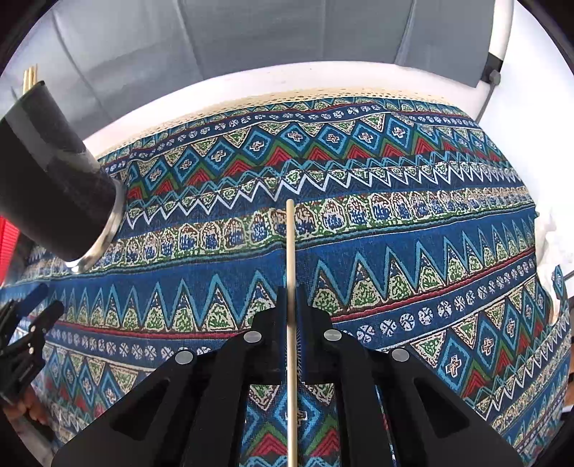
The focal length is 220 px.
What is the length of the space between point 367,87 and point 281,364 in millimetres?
340

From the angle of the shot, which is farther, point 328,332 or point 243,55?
point 243,55

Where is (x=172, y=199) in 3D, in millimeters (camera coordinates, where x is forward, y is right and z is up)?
(174, -100, 35)

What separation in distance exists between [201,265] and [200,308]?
0.030m

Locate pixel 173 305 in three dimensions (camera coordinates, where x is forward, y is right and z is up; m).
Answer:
(0.133, -0.078, -0.045)

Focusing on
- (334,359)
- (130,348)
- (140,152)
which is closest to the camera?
(334,359)

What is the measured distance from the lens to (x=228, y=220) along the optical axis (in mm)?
158

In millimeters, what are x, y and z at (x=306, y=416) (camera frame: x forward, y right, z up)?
(97, 12, -102)

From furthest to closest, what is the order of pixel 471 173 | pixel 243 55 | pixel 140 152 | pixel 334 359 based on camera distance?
1. pixel 243 55
2. pixel 140 152
3. pixel 471 173
4. pixel 334 359

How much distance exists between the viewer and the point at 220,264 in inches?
5.64

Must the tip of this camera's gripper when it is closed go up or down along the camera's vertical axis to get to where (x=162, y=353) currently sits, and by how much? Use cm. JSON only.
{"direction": "down", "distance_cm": 4.1}

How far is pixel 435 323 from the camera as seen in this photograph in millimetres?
114

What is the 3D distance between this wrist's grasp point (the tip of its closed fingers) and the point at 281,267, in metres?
0.022

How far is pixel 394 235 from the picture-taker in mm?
144

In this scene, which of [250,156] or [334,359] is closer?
[334,359]

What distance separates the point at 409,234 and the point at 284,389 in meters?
0.133

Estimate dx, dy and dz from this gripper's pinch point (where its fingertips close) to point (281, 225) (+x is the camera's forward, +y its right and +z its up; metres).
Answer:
(0.023, -0.004, 0.046)

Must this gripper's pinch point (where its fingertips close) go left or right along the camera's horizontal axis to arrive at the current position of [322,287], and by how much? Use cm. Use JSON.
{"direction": "right", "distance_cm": 2.1}

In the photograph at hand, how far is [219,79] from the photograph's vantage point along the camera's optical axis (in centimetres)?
27.6

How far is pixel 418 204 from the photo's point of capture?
15.3 cm

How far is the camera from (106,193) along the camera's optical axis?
0.156 metres

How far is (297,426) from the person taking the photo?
94 mm

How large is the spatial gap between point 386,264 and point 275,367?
10.1cm

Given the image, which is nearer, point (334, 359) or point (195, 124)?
point (334, 359)

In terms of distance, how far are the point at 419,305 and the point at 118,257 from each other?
237 millimetres

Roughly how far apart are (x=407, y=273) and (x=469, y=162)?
165mm

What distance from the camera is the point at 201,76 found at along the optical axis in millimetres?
266
